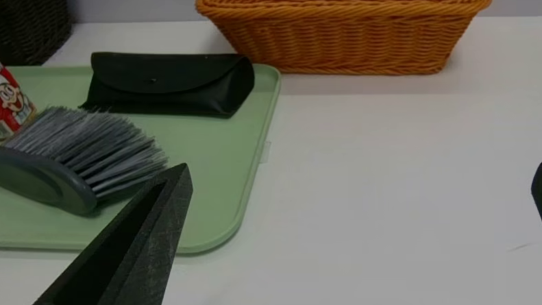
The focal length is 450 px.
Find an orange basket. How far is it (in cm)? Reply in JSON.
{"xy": [347, 13], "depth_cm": 41.1}
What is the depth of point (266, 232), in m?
0.326
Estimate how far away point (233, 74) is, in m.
0.442
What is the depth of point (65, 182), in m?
0.315
